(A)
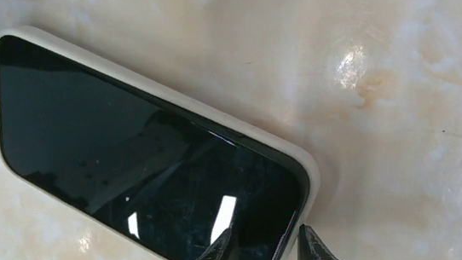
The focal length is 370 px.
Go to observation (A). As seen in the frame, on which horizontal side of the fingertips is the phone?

Left.

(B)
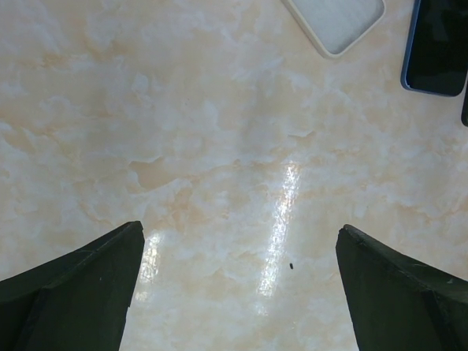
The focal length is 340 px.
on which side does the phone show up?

Right.

